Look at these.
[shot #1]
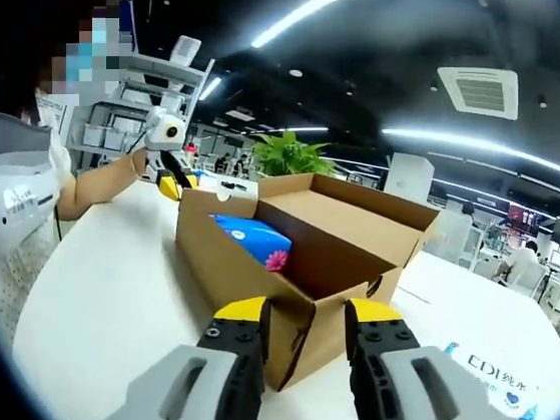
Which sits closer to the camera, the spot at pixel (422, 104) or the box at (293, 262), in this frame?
The box at (293, 262) is closer.

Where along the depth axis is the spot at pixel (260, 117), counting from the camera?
Roughly 5.25 m from the viewpoint.

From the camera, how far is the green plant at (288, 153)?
Its depth is about 0.82 m.

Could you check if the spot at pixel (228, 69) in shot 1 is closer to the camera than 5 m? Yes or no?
yes

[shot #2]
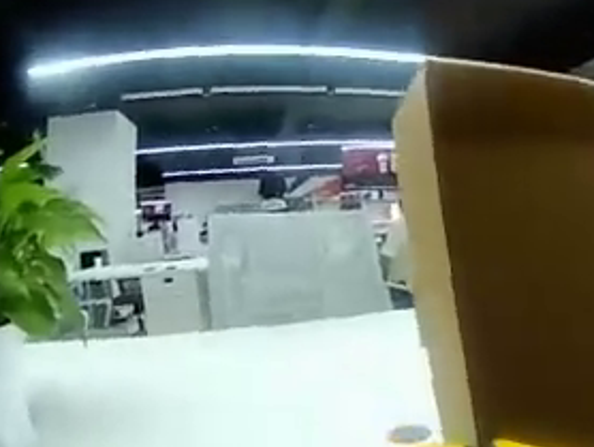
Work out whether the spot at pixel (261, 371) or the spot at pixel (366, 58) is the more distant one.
Farther: the spot at pixel (366, 58)

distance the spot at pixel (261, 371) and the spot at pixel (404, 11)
It's about 3.34 m.

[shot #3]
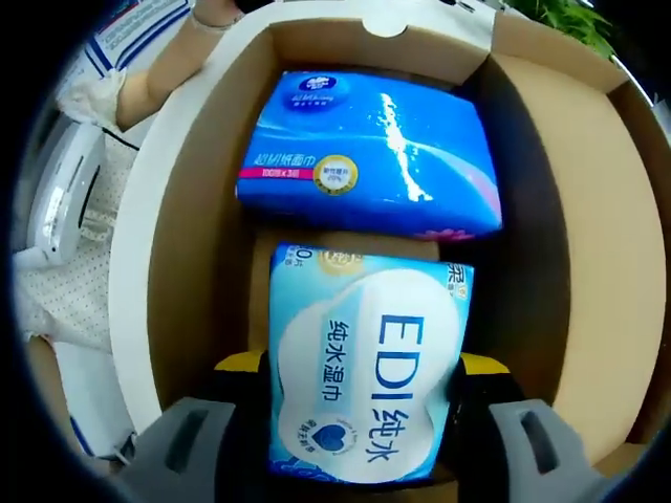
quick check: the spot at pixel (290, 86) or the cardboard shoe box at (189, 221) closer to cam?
The closer one is the cardboard shoe box at (189, 221).

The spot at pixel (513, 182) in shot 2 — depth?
0.15 m, roughly.

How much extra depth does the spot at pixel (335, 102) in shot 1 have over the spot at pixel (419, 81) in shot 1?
It's 1.71 m deeper.

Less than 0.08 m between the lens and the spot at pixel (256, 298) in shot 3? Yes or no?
no

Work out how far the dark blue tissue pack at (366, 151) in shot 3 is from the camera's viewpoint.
Looks like 0.09 m.

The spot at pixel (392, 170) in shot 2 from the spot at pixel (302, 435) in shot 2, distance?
Best guess: 3.15 m.

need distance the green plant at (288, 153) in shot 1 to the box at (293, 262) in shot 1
I get 0.59 m.

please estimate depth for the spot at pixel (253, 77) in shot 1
The camera is 3.59 m from the spot at pixel (253, 77) in shot 1.

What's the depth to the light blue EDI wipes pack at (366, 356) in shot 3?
Roughly 0.08 m from the viewpoint.

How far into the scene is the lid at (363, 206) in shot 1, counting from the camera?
I'd say 0.38 m.

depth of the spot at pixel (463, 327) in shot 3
Somewhere near 0.08 m.

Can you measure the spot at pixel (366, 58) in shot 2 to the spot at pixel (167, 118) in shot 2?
I get 2.86 m.

